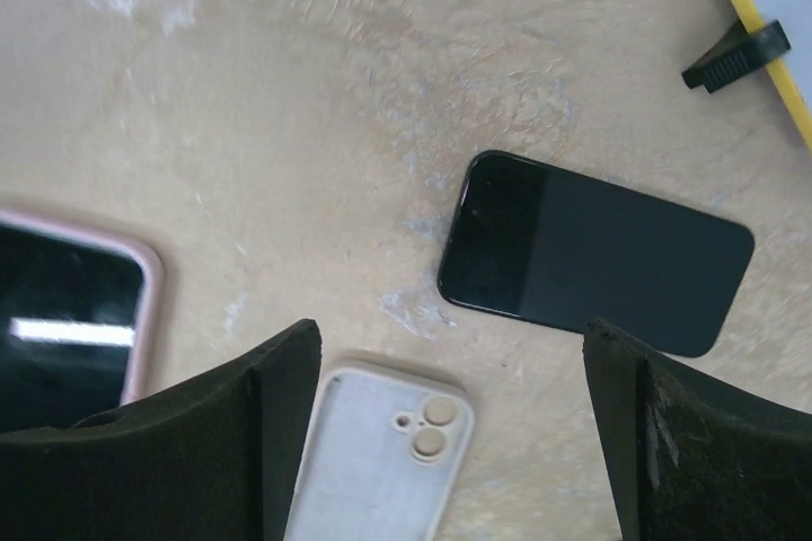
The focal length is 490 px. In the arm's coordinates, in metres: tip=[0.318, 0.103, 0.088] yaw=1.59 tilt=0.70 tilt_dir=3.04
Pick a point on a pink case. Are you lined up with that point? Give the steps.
Pink case: pixel (74, 233)
Going straight down, the gripper lands at: (437, 279)
Gap right in the image ≈ -0.147 m
Gap up in the image ≈ 0.023 m
Image right, in the arm's axes = (cos(yaw), sin(yaw)) = (cos(1.59), sin(1.59)) = (-0.019, 1.000)
Image up, in the arm's axes = (-sin(yaw), cos(yaw)) = (-1.000, -0.019)
Move = gap right · image right + gap up · image up = -0.147 · (-0.019, 1.000) + 0.023 · (-1.000, -0.019) = (-0.020, -0.147) m
Goal = tip + move = (0.318, 0.103) + (-0.020, -0.147) = (0.298, -0.044) m
Length of the move = √((-0.020)² + (-0.147)²) = 0.148 m
Lined up (within 0.02 m)? 0.148 ≥ 0.02, so no
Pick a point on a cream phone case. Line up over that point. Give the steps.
Cream phone case: pixel (390, 433)
Going straight down, the gripper lands at: (437, 279)
Gap right in the image ≈ -0.024 m
Gap up in the image ≈ -0.079 m
Image right, in the arm's axes = (cos(yaw), sin(yaw)) = (cos(1.59), sin(1.59)) = (-0.019, 1.000)
Image up, in the arm's axes = (-sin(yaw), cos(yaw)) = (-1.000, -0.019)
Move = gap right · image right + gap up · image up = -0.024 · (-0.019, 1.000) + (-0.079) · (-1.000, -0.019) = (0.079, -0.022) m
Goal = tip + move = (0.318, 0.103) + (0.079, -0.022) = (0.397, 0.081) m
Length of the move = √(0.079² + (-0.022)²) = 0.082 m
Lined up before moving (within 0.02 m)? 0.082 ≥ 0.02, so no
